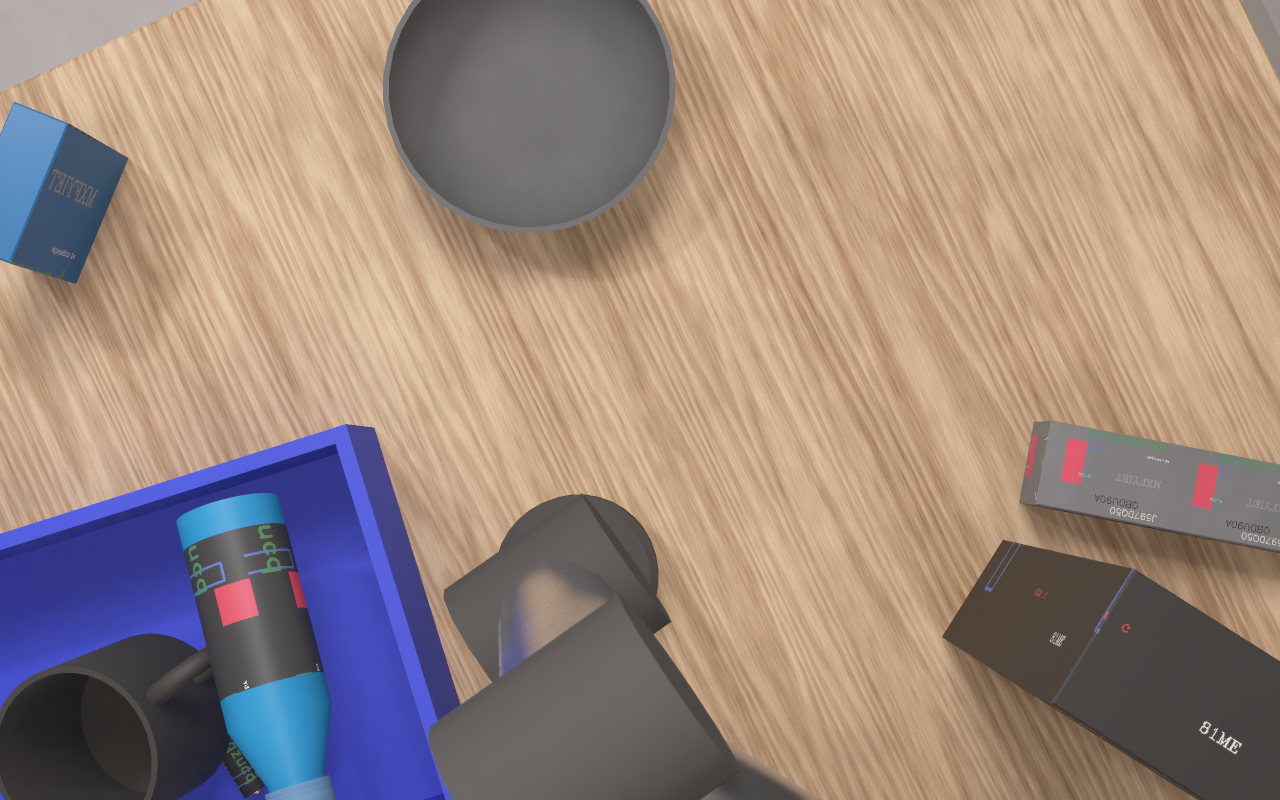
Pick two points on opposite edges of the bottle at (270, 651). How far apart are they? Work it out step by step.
Actual span ~ 4.7 cm
Opposite edges: (211, 666), (315, 640)
Span in the image = sqrt((315 - 211)**2 + (666 - 640)**2) = 107 px
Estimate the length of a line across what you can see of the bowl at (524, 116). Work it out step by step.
Actual span ~ 14.4 cm
Opposite edges: (386, 116), (671, 116)
Span in the image = 671 - 386 = 285 px
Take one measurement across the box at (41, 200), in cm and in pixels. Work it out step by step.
Actual span ~ 7.2 cm
Opposite edges: (15, 264), (72, 126)
Span in the image = sqrt((72 - 15)**2 + (264 - 126)**2) = 149 px
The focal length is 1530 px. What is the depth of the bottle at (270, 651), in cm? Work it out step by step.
Depth = focal length * actual span / span in the image = 1530 * 4.7 / 107 = 67.2 cm
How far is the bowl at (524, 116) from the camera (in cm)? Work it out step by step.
Depth = focal length * actual span / span in the image = 1530 * 14.4 / 285 = 77.3 cm
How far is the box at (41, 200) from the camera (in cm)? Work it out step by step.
Depth = focal length * actual span / span in the image = 1530 * 7.2 / 149 = 73.9 cm
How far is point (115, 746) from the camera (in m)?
0.789
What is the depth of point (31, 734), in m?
0.749
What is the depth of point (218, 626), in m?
0.696
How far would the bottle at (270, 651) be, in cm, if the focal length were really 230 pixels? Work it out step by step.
Depth = focal length * actual span / span in the image = 230 * 4.7 / 107 = 10.1 cm
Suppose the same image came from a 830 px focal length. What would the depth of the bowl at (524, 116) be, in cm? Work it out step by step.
Depth = focal length * actual span / span in the image = 830 * 14.4 / 285 = 41.9 cm
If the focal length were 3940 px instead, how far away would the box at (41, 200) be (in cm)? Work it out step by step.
Depth = focal length * actual span / span in the image = 3940 * 7.2 / 149 = 190.4 cm
